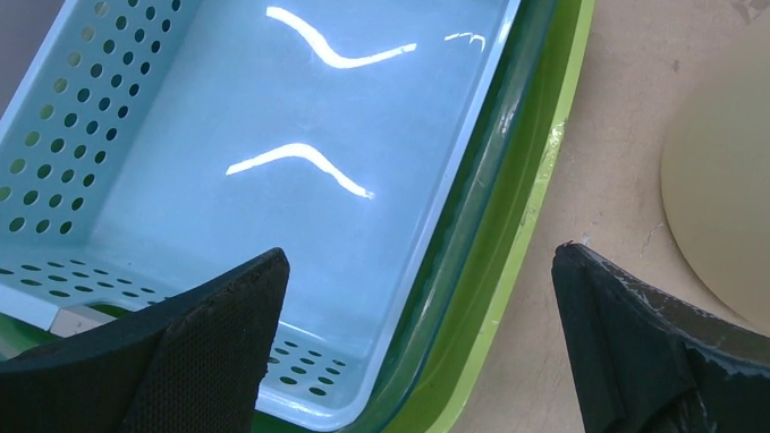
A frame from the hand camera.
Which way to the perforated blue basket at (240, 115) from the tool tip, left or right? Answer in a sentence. To line up with the perforated blue basket at (240, 115), the gripper must shift left.
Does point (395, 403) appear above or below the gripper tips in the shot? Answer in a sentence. In the shot, point (395, 403) is below the gripper tips.
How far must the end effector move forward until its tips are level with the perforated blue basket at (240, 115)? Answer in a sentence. To be level with the perforated blue basket at (240, 115), the gripper must still advance 6.3 inches.
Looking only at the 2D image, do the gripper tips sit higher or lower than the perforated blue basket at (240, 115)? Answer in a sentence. The gripper tips are lower in the 2D image.
